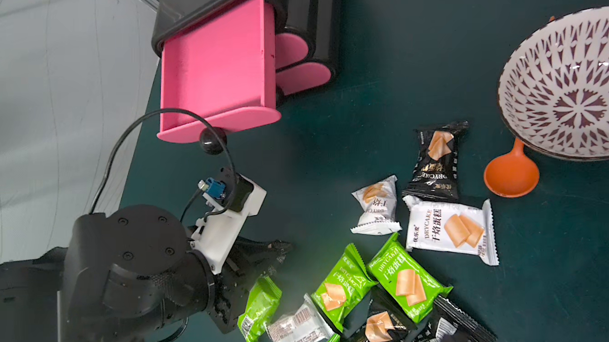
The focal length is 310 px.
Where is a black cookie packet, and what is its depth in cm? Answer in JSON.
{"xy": [433, 183], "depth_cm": 32.1}
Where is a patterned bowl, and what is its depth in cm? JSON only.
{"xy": [603, 80], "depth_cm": 25.4}
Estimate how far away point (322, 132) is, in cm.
43.2
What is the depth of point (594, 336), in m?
0.236
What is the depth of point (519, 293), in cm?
26.7
